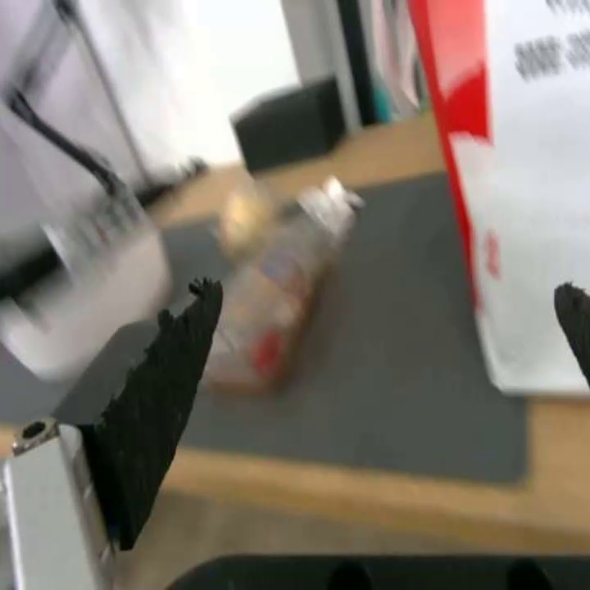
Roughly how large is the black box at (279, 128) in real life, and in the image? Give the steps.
Physical span ≈ 22.2 cm
Opposite edges: (239, 140), (342, 111)
Apparent span = √((342 - 239)² + (140 - 111)²) = 107 px
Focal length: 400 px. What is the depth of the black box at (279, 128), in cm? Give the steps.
Distance from the camera = focal length × physical span / apparent span = 400 × 22.2 / 107 = 83.0 cm
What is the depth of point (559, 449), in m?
0.249
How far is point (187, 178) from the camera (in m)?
1.010
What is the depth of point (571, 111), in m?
0.195
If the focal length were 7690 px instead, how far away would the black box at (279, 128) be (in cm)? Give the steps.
Distance from the camera = focal length × physical span / apparent span = 7690 × 22.2 / 107 = 1595.5 cm
